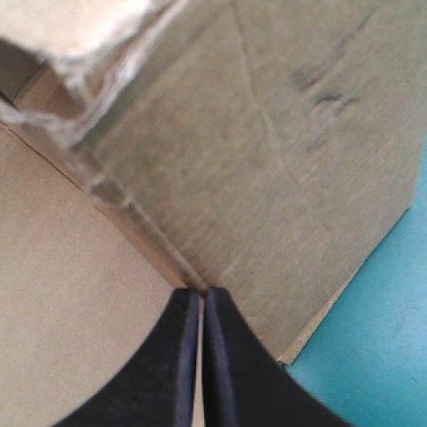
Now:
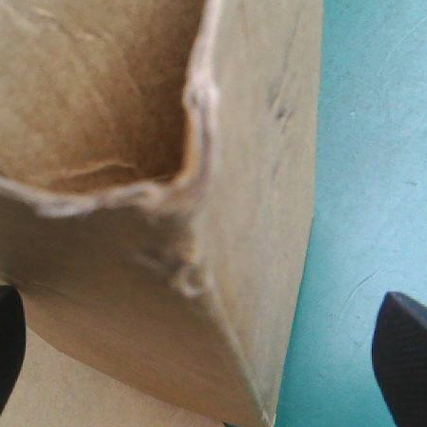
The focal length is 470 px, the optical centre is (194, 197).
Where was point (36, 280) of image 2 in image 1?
moved
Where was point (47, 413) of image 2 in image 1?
hidden
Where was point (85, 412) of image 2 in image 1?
hidden
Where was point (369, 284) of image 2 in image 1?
out of view
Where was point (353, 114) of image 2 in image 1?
out of view
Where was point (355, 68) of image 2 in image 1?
out of view
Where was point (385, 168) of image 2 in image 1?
out of view
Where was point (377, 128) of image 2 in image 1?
out of view
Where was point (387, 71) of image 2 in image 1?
out of view
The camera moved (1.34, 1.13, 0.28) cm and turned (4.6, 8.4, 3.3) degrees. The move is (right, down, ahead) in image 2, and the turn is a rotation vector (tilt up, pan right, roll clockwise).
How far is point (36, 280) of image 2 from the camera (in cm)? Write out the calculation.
Same point in image 1: it moved, so can't triangulate
Depth ~ 11.0 cm
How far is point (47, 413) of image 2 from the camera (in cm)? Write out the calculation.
Same point in image 1: hidden, so can't triangulate
Depth ~ 22.5 cm
